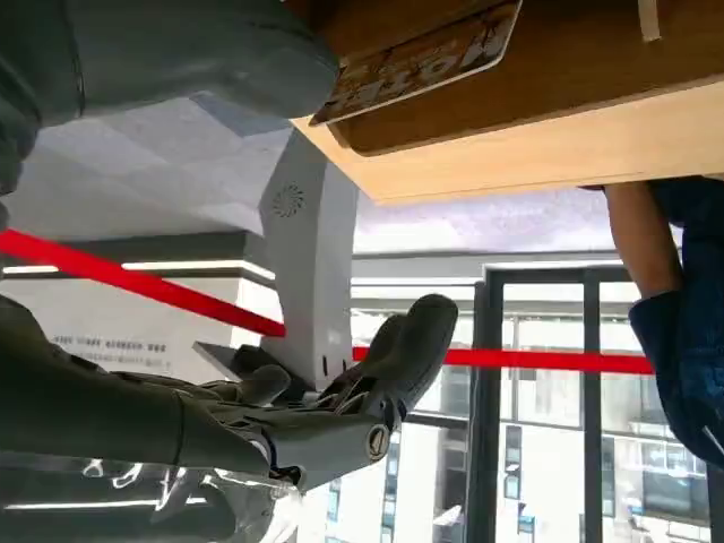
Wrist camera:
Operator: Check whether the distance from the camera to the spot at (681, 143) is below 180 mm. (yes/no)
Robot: no
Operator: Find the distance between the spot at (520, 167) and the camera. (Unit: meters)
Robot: approximately 0.484 m
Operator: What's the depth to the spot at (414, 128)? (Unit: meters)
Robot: approximately 0.167 m
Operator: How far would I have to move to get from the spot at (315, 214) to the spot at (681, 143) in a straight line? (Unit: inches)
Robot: approximately 33.5 in
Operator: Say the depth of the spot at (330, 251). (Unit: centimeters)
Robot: approximately 121.0 cm
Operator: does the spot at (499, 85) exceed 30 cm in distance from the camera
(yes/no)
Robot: no
